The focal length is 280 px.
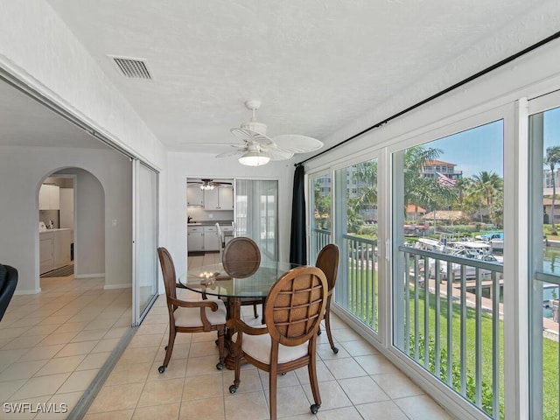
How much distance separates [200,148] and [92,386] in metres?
3.17

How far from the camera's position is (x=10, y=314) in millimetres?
3545

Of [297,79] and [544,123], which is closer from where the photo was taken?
[544,123]

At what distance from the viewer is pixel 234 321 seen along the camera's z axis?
2.01m

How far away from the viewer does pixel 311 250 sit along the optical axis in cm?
465

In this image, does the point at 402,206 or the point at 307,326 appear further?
the point at 402,206

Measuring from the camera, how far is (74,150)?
4.57 meters

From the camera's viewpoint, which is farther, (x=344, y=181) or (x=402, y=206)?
(x=344, y=181)

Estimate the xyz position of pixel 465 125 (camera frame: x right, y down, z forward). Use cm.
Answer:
(117, -53, 179)

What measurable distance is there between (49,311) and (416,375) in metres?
4.32

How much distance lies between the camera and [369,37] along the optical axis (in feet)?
5.24

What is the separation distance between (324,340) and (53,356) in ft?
8.34

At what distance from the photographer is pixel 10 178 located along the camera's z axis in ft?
14.4

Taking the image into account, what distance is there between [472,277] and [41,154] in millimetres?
5814

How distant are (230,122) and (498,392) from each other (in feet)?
10.3

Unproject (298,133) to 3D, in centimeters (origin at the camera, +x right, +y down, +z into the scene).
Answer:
(25, -101, 372)

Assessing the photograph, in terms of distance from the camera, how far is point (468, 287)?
6.23 ft

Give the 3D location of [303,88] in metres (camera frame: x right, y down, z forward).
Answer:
(0.19, -0.99, 2.31)

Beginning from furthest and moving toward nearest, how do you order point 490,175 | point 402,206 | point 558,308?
point 402,206
point 490,175
point 558,308

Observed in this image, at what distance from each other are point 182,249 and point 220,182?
12.9 ft

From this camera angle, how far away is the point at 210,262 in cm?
716

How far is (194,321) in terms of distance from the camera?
2.35 metres

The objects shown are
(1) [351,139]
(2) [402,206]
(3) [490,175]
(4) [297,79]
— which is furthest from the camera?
(1) [351,139]
